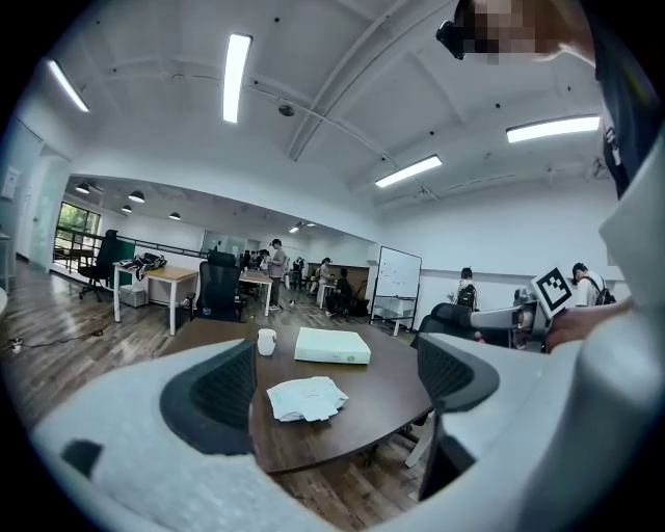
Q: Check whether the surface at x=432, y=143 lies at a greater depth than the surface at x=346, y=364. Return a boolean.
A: True
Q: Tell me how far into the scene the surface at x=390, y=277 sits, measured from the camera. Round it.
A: Around 2.9 metres
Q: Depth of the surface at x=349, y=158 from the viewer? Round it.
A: Around 3.0 metres
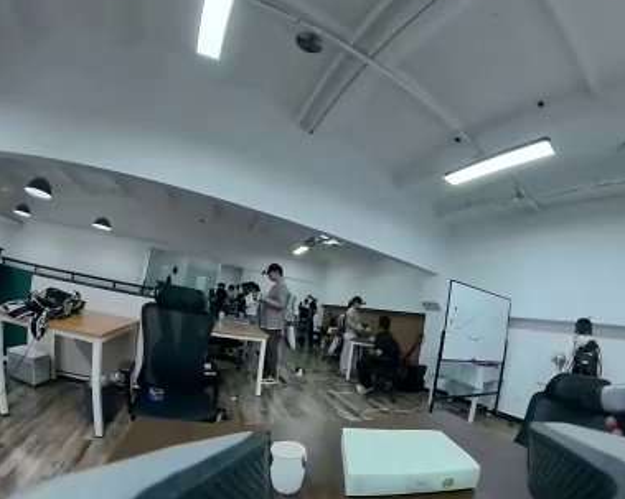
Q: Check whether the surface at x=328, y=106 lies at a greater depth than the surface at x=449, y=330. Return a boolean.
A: True
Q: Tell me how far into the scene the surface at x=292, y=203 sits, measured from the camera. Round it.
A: Around 3.3 metres
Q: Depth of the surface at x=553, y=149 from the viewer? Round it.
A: Around 1.5 metres
